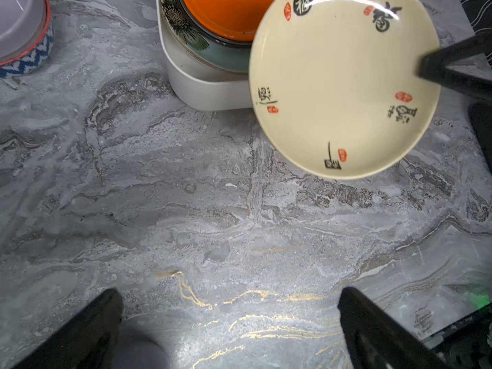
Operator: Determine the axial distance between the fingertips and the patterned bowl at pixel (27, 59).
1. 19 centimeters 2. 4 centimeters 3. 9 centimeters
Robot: 1
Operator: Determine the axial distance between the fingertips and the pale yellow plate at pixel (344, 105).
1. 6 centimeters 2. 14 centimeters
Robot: 2
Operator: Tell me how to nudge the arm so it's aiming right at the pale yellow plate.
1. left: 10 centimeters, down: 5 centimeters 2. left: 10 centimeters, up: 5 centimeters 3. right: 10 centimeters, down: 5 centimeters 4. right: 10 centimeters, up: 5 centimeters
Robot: 4
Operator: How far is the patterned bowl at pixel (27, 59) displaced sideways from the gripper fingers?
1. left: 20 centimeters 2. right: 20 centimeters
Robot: 1
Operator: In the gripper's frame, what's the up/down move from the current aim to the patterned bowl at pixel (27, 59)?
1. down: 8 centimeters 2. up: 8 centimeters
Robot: 2
